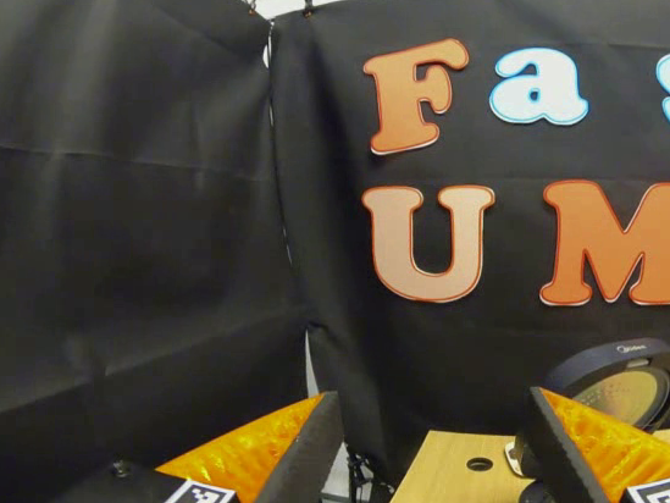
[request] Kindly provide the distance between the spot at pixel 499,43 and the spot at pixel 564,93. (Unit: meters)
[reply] 0.22 m
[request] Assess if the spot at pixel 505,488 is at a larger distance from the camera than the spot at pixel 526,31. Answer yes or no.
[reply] no
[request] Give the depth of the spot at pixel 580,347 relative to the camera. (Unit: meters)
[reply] 0.75 m
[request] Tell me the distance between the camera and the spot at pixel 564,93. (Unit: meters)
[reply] 0.72 m
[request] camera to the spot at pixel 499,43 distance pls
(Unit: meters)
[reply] 0.77 m
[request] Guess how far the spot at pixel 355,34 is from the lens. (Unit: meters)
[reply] 0.94 m
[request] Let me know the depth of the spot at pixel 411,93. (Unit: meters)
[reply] 0.88 m
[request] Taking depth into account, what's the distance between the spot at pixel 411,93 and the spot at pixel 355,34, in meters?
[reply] 0.29 m
